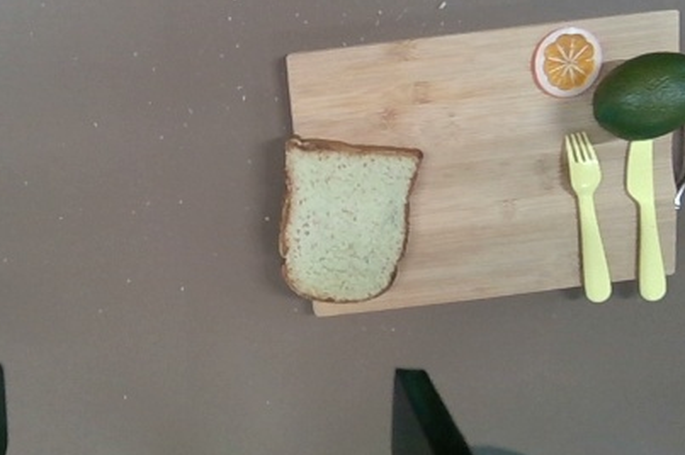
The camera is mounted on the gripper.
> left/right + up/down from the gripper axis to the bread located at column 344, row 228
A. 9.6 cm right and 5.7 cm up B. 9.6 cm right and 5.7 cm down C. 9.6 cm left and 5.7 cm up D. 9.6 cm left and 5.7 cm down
B.
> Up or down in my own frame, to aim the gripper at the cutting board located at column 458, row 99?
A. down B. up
B.
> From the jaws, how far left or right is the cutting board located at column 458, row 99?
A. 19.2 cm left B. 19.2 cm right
B.
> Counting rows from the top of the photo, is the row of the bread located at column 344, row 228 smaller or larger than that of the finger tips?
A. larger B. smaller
B.
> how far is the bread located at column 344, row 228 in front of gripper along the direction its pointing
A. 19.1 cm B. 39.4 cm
B.
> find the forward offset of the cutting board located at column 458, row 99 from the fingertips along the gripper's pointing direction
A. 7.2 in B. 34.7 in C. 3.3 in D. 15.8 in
D.
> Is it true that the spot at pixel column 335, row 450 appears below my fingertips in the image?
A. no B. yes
B.
